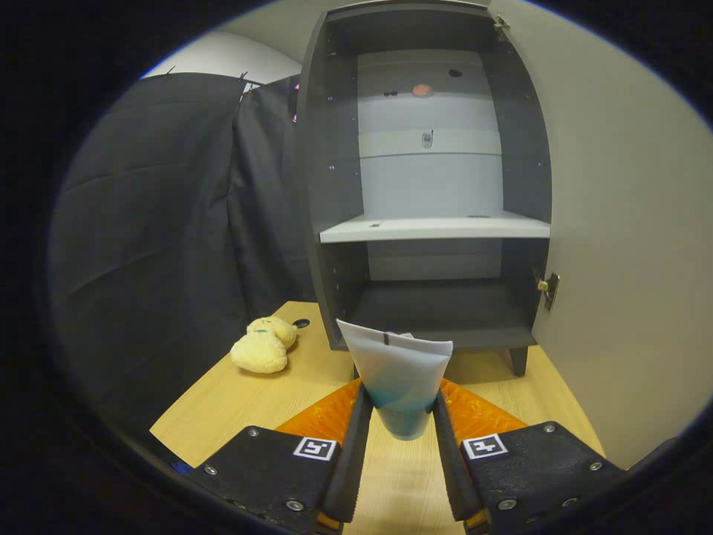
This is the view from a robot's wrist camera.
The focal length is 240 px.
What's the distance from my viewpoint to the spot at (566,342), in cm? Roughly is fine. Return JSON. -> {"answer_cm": 19}
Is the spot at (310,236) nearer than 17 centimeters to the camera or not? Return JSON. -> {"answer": false}
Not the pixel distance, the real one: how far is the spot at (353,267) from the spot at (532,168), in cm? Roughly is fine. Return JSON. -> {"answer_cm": 40}
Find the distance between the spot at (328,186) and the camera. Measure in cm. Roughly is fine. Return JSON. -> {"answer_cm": 37}
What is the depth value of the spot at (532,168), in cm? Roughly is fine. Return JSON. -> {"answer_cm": 31}
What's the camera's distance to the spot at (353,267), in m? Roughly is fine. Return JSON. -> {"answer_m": 0.47}
